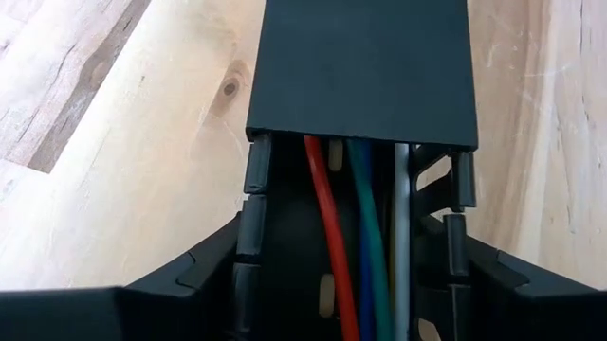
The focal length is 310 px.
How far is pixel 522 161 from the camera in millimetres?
116

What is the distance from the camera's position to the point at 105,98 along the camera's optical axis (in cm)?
11.9

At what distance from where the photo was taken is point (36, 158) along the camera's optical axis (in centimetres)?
11.2

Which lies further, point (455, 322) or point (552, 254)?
point (552, 254)

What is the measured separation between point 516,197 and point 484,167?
0.051ft

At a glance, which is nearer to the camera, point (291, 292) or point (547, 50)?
point (291, 292)

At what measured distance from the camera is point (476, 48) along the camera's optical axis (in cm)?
13.0

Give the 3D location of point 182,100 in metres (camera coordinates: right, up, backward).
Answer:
(-0.048, 0.029, -0.120)

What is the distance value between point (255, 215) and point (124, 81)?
0.301ft

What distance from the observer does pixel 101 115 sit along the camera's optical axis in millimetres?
117

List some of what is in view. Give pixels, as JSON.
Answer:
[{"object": "cables", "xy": [365, 241]}]

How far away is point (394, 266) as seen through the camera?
0.272ft

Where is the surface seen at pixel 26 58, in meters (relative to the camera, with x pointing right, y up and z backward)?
(-0.113, 0.047, -0.123)

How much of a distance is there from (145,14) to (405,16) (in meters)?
0.112

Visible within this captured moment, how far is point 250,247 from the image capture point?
6.9cm

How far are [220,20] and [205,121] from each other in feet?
0.155

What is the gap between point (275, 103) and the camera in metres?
0.069

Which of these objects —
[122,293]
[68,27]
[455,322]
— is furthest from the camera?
[68,27]
